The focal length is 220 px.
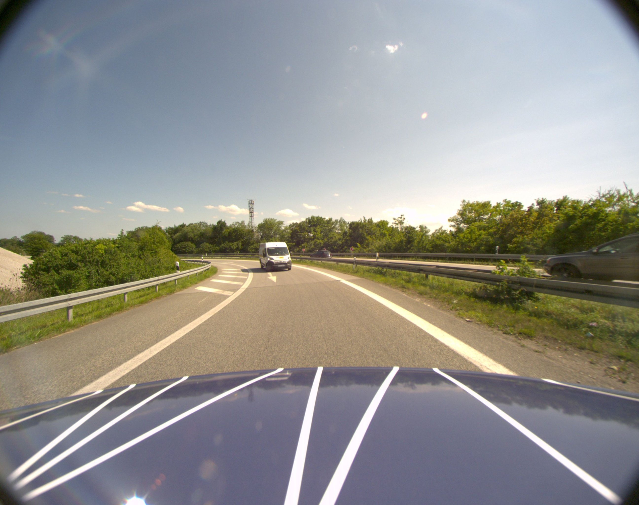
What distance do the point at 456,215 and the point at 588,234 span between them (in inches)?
632

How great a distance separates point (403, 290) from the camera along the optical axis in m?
8.32

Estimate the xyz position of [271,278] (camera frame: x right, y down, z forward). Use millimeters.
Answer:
(-3188, 1508, 14540)

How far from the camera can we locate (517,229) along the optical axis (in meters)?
18.1

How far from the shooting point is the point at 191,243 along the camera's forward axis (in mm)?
78671

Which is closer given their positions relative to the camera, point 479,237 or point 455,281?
point 455,281

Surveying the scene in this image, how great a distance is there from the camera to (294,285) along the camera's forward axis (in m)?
10.9

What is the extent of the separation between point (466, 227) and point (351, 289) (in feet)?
79.3

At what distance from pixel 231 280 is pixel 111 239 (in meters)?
15.3

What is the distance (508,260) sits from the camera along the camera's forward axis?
1526 centimetres

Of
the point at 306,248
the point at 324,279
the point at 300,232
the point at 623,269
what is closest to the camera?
the point at 623,269

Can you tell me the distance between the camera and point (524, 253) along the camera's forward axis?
16294 millimetres

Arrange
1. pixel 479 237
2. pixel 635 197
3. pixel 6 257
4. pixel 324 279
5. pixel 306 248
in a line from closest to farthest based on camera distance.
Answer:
1. pixel 324 279
2. pixel 635 197
3. pixel 479 237
4. pixel 6 257
5. pixel 306 248

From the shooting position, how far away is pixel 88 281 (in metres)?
14.0

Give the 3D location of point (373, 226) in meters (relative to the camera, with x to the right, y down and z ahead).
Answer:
(9.92, -5.44, 42.37)

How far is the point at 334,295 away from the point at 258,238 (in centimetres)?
6668

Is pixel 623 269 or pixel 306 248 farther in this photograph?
pixel 306 248

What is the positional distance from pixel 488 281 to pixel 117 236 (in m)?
25.3

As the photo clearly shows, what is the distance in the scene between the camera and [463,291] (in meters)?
7.60

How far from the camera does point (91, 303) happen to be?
20.5 ft

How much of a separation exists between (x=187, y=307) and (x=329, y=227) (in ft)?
174

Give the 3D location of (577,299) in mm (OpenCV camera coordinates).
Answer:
(4783, 830, 4186)

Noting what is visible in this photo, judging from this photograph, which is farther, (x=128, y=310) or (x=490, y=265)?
(x=490, y=265)
